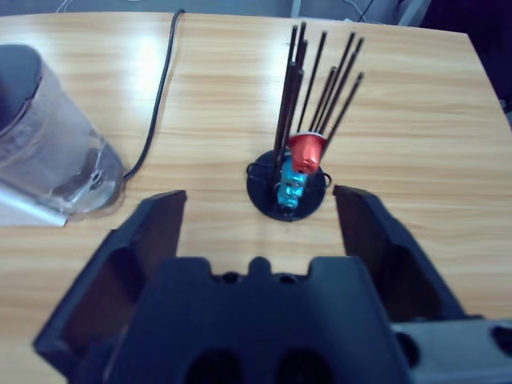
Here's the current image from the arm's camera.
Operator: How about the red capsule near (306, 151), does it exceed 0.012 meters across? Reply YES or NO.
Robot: YES
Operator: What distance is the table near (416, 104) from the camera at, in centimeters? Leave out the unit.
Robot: 39.9
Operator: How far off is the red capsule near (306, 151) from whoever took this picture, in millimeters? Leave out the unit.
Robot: 195
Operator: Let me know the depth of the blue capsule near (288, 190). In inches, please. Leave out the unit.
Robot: 10.2
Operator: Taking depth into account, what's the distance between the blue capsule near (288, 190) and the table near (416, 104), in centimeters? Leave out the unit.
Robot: 31.2
